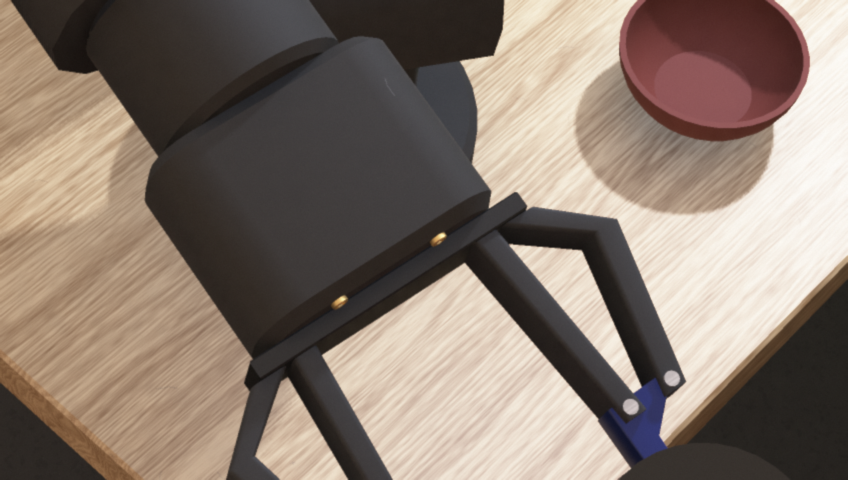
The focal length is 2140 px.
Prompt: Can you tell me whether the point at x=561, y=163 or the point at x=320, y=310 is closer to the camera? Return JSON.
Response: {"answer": "point at x=320, y=310"}

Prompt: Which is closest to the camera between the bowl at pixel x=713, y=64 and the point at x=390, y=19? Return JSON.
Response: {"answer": "point at x=390, y=19"}

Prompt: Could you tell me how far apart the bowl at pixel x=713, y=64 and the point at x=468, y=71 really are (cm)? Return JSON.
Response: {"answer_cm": 11.6}

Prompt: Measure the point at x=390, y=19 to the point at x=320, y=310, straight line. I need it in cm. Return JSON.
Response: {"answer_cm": 25.5}

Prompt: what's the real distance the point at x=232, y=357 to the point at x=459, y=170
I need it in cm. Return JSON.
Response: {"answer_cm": 32.5}

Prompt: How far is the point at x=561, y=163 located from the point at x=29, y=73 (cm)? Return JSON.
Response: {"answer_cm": 24.8}

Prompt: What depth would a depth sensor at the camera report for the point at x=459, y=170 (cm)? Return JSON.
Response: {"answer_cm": 60.5}

